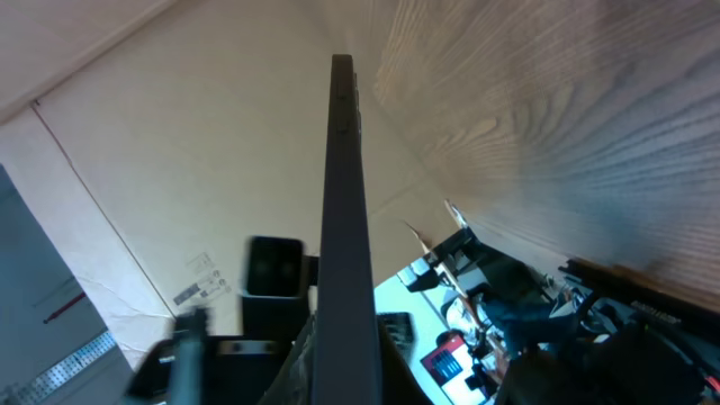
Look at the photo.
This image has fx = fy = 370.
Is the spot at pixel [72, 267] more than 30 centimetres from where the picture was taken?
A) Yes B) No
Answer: A)
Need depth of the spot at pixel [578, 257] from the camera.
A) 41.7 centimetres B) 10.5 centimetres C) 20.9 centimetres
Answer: A)
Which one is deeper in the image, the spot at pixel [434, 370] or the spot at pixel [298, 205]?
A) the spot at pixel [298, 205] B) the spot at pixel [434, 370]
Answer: B)
